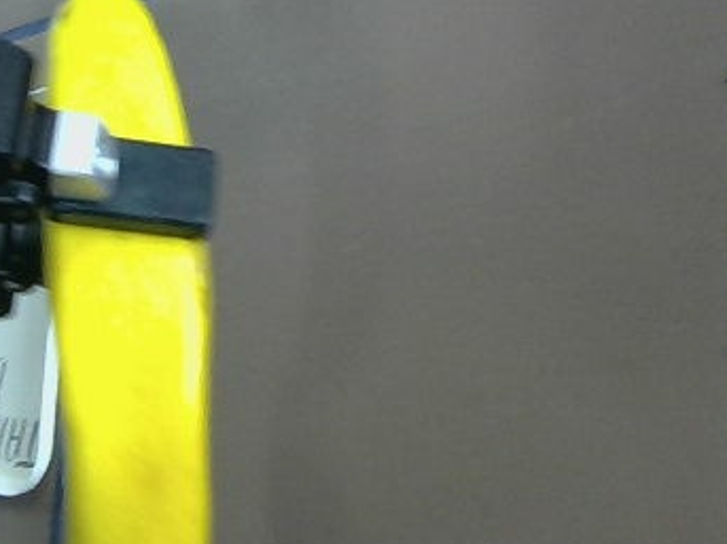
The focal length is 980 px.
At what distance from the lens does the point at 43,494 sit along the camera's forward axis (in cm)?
61.0

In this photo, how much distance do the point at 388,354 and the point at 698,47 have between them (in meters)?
0.187

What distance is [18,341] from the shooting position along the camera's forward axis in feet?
2.096

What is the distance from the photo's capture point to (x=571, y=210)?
0.419m

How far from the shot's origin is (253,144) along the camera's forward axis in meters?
0.531

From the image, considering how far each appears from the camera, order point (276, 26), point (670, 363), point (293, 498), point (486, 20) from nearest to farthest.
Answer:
point (670, 363) < point (486, 20) < point (293, 498) < point (276, 26)

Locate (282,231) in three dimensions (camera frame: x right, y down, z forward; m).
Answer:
(-0.042, -0.021, 0.511)

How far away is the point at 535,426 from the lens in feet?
1.379

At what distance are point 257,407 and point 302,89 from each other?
16.8 centimetres

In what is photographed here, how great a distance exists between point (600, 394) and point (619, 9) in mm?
158

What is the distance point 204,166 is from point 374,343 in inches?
8.37

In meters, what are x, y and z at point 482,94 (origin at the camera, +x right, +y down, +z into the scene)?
(0.053, -0.081, 0.449)

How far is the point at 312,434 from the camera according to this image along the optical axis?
0.488 m

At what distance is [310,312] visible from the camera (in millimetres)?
496

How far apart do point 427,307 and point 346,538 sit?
116 millimetres

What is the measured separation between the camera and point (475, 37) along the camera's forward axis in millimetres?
453

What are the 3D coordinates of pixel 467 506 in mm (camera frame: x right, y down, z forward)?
(44, 101, 436)

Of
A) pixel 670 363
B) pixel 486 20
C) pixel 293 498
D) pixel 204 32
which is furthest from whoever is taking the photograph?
pixel 204 32

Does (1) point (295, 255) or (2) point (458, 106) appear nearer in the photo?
(2) point (458, 106)

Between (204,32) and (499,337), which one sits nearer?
(499,337)

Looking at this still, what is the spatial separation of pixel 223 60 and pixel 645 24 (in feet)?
0.790

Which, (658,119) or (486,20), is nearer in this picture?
(658,119)

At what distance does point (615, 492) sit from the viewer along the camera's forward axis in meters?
0.399
